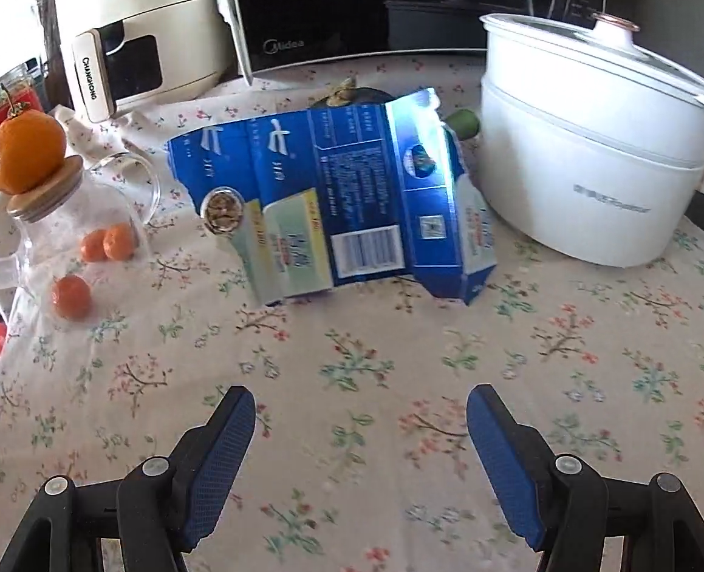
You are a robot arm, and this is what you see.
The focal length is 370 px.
Work out whether the spot at pixel <190, 217> or the spot at pixel <457, 315> is the more distant one.
a: the spot at pixel <457, 315>
b: the spot at pixel <190, 217>

b

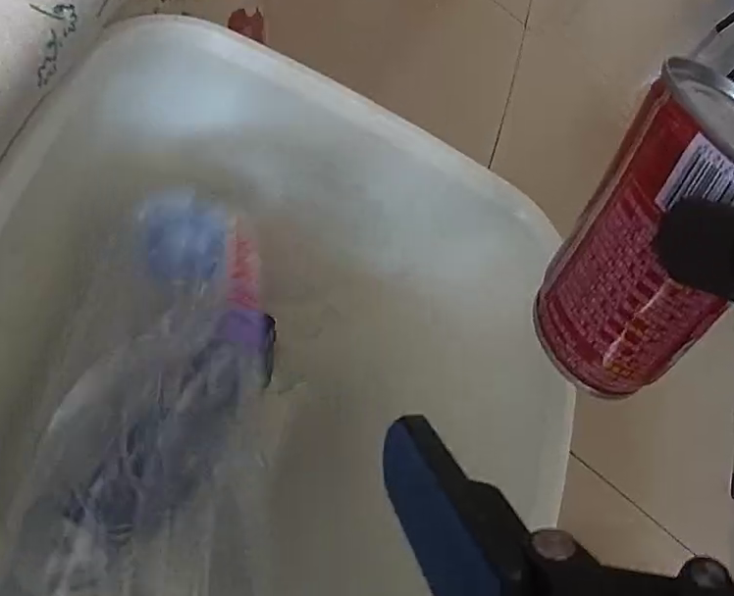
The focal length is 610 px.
Work out whether the spot at pixel <689, 316> or the spot at pixel <515, 145> is the more distant one.
a: the spot at pixel <515, 145>
b: the spot at pixel <689, 316>

a

